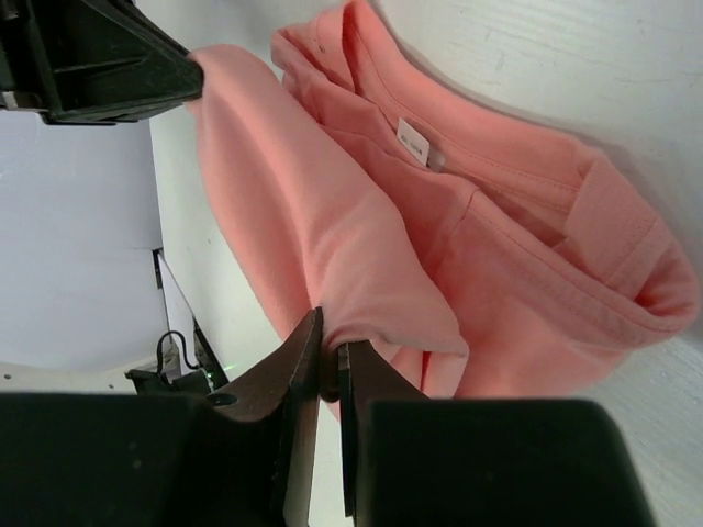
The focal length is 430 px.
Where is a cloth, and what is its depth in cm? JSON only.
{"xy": [519, 251], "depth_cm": 16.2}
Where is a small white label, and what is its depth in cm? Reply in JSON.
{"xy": [409, 136], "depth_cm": 20.0}
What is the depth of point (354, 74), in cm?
22.6
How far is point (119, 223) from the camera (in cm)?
77.3
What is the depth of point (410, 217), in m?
0.204
